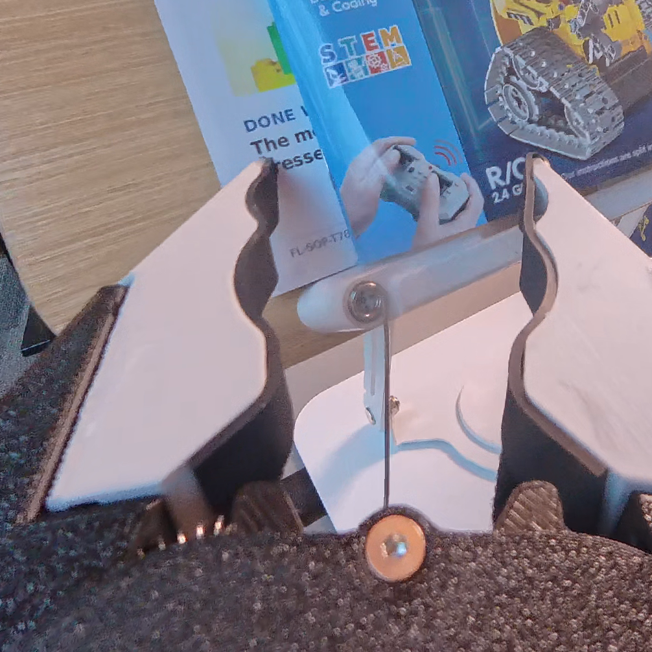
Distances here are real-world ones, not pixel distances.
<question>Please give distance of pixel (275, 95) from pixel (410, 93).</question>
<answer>The direct distance between pixel (275, 95) and pixel (410, 93) works out to 3.9 cm.</answer>
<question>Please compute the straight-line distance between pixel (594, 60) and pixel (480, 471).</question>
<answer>Pixel (480, 471) lies at a distance from pixel (594, 60) of about 21.0 cm.</answer>
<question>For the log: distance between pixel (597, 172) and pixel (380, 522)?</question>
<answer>Measured point to point, pixel (597, 172) and pixel (380, 522) are 14.7 cm apart.</answer>
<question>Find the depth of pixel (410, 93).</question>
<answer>In this image, the depth of pixel (410, 93) is roughly 14.2 cm.</answer>
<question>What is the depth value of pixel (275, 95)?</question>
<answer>The depth at pixel (275, 95) is 14.1 cm.</answer>
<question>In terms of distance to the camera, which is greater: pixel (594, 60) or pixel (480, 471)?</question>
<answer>Checking pixel (594, 60) against pixel (480, 471), the farther from the camera turns out to be pixel (480, 471).</answer>
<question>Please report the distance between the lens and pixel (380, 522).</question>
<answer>Measured from the camera, pixel (380, 522) is 6.1 cm away.</answer>
